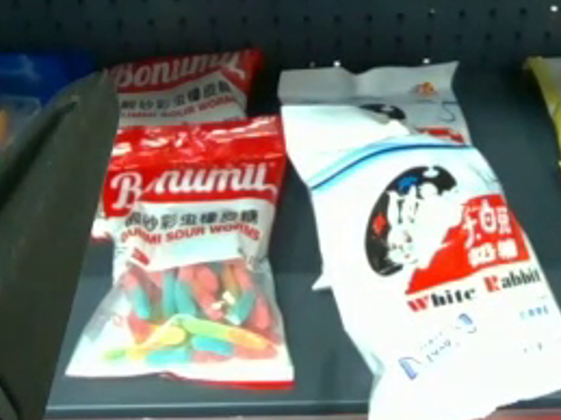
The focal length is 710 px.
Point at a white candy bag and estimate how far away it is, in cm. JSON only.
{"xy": [455, 327], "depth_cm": 39.2}
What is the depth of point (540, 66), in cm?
58.3
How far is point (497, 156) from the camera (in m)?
0.528
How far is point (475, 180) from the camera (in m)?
0.431
